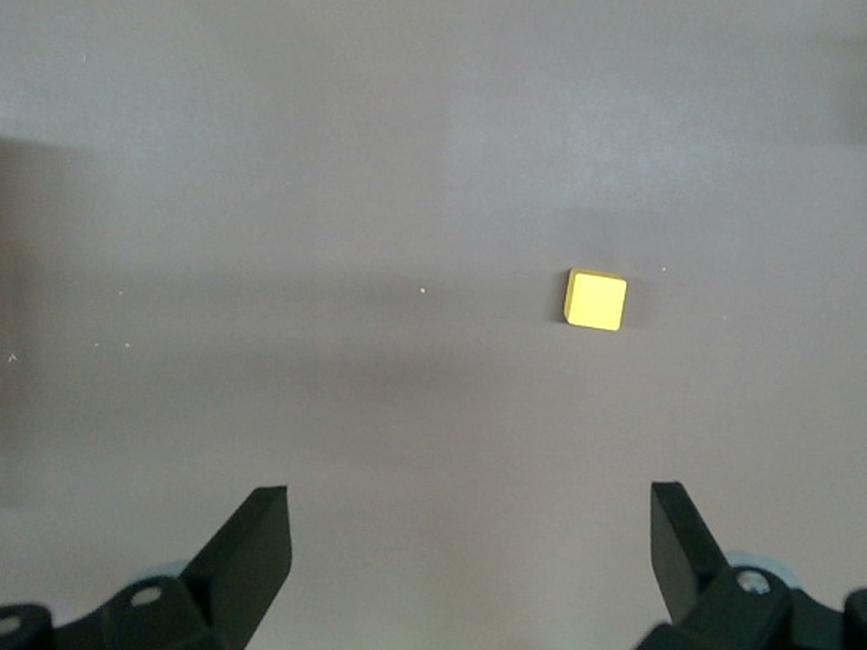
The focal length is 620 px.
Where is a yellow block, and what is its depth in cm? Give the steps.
Location: (593, 305)
Opposite edges: (566, 295), (624, 304)
Size in pixels = sqrt((624 - 566)^2 + (304 - 295)^2) = 59 px
True size ≈ 5.6 cm
Depth = focal length * true size / size in pixels = 620 * 5.6 / 59 = 58.8 cm
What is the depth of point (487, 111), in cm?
61.1
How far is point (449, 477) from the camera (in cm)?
65.6
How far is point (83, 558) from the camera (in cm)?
66.7
